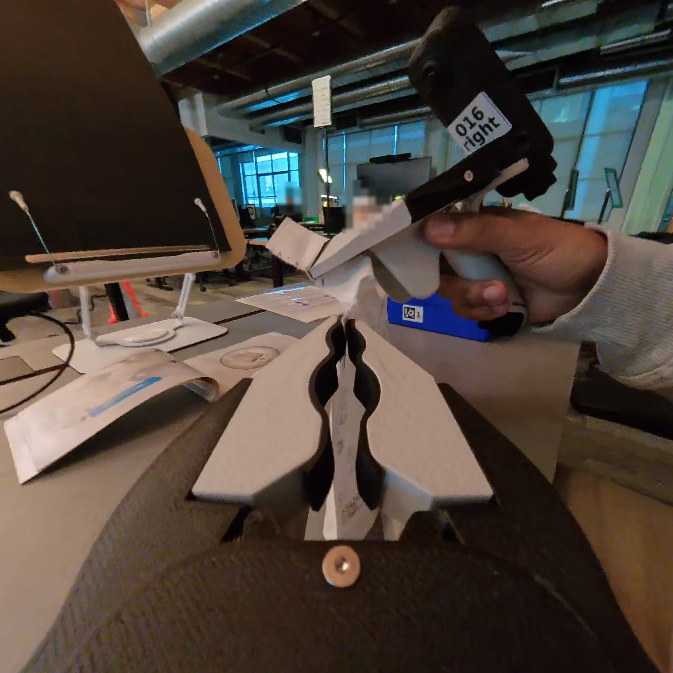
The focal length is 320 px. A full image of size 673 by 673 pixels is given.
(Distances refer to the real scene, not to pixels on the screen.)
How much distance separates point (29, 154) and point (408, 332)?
56.5cm

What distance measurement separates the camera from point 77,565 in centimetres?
19.3

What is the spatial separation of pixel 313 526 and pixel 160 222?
462 mm

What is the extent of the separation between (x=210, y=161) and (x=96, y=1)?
282mm

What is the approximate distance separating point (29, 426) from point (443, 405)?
0.411 metres

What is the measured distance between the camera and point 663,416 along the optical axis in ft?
1.015

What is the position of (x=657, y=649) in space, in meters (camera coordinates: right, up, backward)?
(0.172, -0.167, -0.153)

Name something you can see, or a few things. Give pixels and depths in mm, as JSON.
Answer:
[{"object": "white paper bag", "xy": [344, 443], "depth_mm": 153}]

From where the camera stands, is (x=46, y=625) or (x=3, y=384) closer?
(x=46, y=625)

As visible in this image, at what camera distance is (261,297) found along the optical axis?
83.7 centimetres

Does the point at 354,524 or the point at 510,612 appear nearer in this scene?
the point at 510,612

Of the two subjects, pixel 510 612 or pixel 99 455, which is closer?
pixel 510 612

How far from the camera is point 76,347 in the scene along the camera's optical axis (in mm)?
523

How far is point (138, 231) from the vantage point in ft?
1.488

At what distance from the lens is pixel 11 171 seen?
381 mm

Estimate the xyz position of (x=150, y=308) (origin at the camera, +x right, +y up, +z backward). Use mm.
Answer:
(-1915, 274, -3361)

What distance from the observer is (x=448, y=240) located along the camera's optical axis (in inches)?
7.37

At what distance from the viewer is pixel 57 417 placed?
1.041 ft
